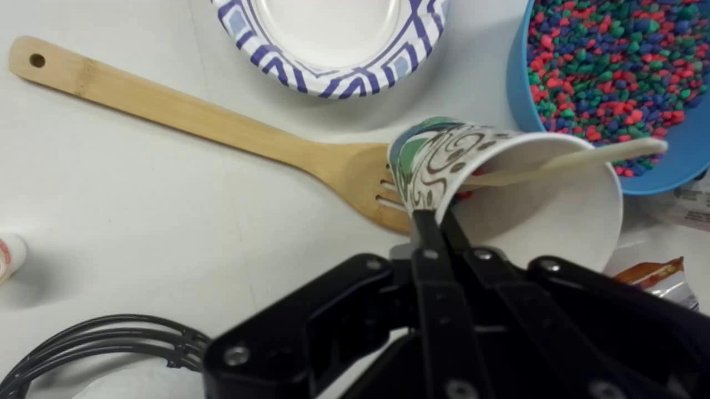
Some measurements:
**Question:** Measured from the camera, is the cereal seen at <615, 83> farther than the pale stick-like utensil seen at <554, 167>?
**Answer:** Yes.

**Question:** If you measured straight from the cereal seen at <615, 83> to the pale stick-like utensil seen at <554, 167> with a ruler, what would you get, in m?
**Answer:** Roughly 0.171 m.

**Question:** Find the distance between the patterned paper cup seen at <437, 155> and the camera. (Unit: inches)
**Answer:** Roughly 7.3 in.

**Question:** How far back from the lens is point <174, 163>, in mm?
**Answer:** Roughly 263 mm.

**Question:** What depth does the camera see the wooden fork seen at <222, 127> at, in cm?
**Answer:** Roughly 26.3 cm.

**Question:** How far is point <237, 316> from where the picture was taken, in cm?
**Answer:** Roughly 27.8 cm.

